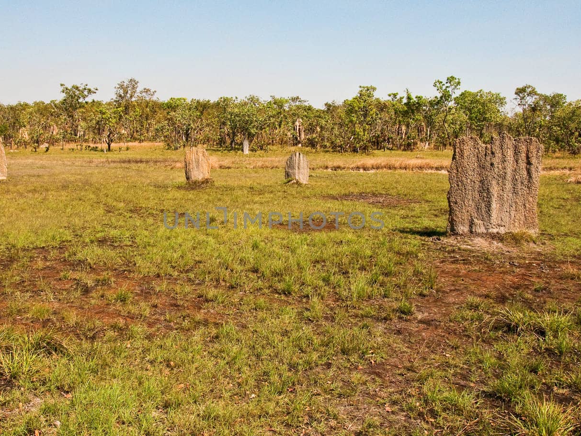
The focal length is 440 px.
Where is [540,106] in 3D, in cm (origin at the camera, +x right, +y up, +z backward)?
(3384, 1517, -6055)

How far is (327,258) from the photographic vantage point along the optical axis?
9.62 metres

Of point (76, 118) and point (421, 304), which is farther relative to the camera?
point (76, 118)

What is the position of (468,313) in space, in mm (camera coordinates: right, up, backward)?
(2666, -1431, -6668)

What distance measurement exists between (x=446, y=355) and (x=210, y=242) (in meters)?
6.77

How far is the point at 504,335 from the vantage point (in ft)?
19.8

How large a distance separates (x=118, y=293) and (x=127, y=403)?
3.25m

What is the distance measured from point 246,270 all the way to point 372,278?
8.16ft

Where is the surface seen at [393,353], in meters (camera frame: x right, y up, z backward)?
(1.29, -1.70, -5.51)

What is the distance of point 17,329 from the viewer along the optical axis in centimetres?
551

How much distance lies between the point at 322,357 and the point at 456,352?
5.57ft

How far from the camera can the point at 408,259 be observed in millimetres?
9738

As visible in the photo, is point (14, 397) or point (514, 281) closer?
point (14, 397)

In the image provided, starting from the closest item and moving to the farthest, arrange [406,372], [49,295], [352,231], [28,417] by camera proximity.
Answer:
[28,417] → [406,372] → [49,295] → [352,231]

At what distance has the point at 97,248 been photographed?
9.97m

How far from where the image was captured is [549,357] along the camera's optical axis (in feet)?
17.6

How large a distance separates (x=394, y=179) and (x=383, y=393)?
75.5 ft

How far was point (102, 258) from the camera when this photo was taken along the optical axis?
30.4 ft

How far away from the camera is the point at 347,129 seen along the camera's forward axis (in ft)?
179

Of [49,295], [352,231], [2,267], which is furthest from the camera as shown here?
[352,231]

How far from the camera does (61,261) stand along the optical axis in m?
9.07

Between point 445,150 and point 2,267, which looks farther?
point 445,150

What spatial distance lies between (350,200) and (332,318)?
40.9 ft
